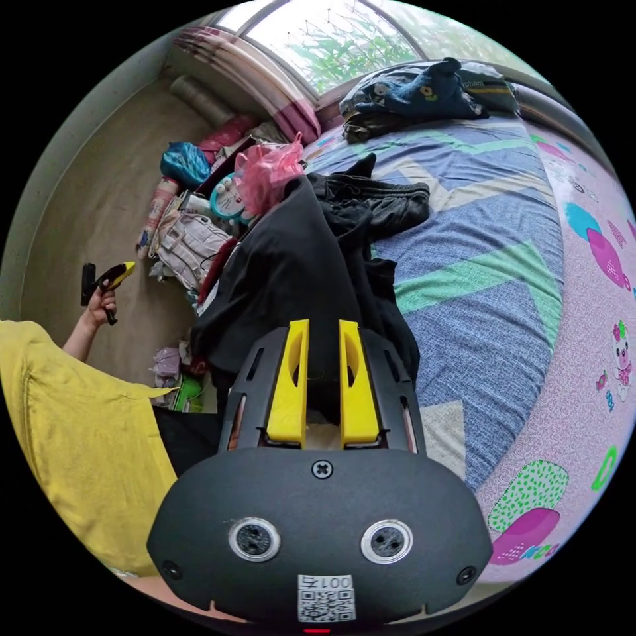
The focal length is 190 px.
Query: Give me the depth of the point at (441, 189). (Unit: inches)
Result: Depth: 10 in.
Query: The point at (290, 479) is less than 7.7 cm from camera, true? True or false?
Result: True.
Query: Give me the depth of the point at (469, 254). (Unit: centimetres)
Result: It's 19 cm away.
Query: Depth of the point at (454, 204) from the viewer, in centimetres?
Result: Roughly 22 cm.
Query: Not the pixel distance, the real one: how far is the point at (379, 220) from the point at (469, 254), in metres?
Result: About 0.15 m, straight-line.
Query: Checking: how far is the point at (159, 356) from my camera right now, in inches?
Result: It's roughly 62 in from the lens.
